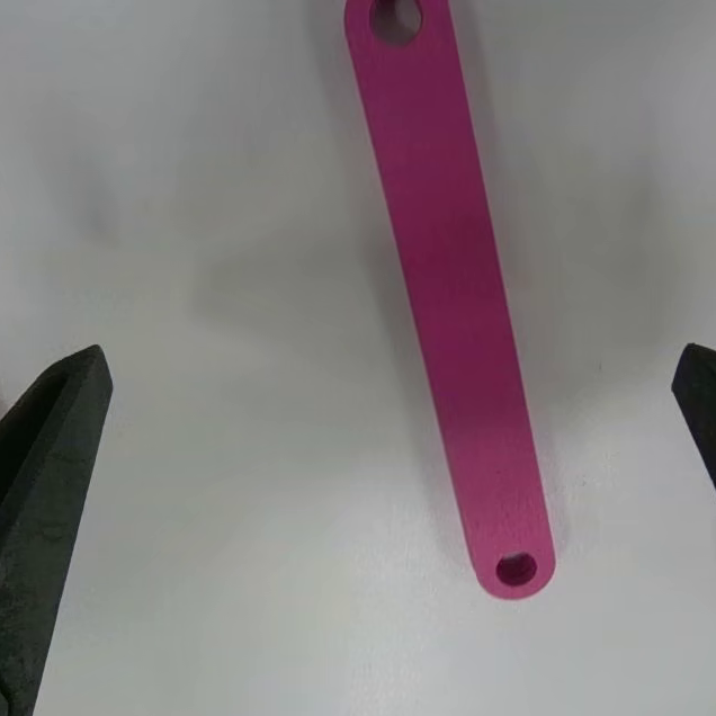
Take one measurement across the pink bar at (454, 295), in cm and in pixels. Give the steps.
True span ≈ 1.8 cm
Endpoints: (410, 304), (503, 286)
Apparent span = √((503 − 410)² + (304 − 286)²) = 95 px
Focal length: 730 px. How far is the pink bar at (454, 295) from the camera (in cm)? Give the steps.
Distance = focal length × true span / apparent span = 730 × 1.8 / 95 = 13.8 cm
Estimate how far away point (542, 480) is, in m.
0.158
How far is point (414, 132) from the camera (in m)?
0.126
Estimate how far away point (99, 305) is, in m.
0.142
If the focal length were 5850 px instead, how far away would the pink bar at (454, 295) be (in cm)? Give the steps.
Distance = focal length × true span / apparent span = 5850 × 1.8 / 95 = 110.8 cm
